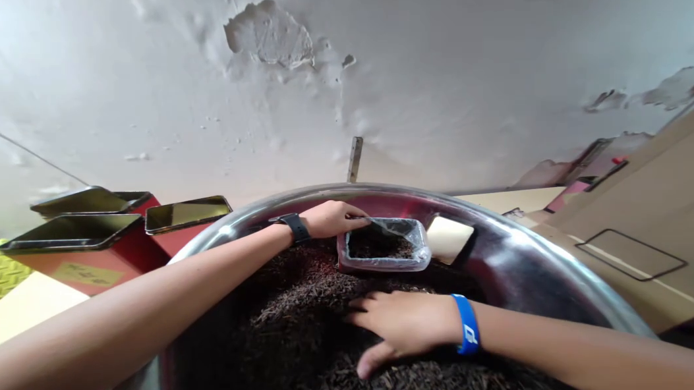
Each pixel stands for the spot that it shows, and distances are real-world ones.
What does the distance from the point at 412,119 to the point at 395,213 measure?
37.8 cm

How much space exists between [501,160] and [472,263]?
0.697 meters

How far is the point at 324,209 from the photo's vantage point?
311 millimetres

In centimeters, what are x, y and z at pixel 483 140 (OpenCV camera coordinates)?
(50.3, -26.1, 77.6)

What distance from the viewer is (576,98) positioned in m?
0.705

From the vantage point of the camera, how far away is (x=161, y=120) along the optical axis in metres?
0.461

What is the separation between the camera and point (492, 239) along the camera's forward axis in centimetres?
40.7

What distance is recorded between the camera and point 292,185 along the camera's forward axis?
62.8cm

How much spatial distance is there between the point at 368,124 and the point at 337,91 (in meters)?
0.131

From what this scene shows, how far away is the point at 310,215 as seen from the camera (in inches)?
11.73

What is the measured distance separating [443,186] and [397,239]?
628 millimetres

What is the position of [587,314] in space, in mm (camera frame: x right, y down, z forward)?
(307, 203, 248)

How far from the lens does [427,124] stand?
660 millimetres

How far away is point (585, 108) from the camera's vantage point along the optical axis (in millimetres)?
747

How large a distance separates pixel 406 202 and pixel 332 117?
0.340 meters

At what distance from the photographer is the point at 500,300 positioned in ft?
1.191

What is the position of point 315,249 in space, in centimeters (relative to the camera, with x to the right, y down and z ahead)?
(-7.2, 17.0, 47.3)

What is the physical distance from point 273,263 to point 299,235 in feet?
0.657
